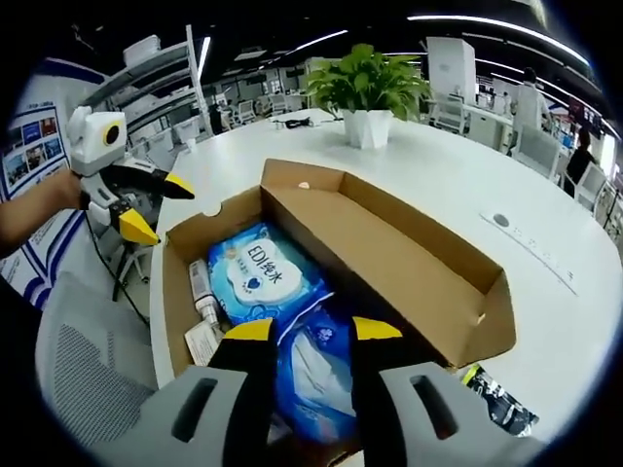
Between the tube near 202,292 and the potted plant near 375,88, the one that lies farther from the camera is the potted plant.
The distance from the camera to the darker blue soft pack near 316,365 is 0.14 meters.
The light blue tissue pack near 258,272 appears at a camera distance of 0.22 meters.
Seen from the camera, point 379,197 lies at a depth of 0.30 meters.
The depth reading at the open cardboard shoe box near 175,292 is 0.18 meters.
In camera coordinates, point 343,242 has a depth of 0.18 meters.
